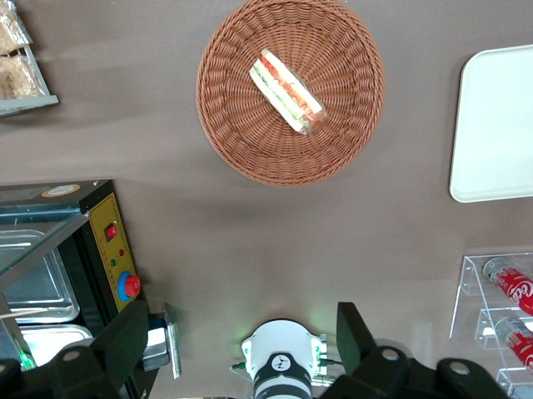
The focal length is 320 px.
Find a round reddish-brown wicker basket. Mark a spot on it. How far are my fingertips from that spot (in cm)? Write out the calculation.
Where the fingertips would meet: pixel (244, 307), depth ≈ 16.3 cm
Round reddish-brown wicker basket: pixel (241, 125), depth ≈ 56.5 cm
Forward = object depth − fingertip depth = 56.5 − 16.3 = 40.2 cm
Right of the fingertips ≈ -3.5 cm
Down from the fingertips ≈ -19.0 cm
Distance = √(forward² + right² + down²) = √(40.2² + (-3.5)² + (-19.0)²) = 44.6 cm
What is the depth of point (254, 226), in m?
0.656
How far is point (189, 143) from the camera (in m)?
0.591
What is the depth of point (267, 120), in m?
0.562
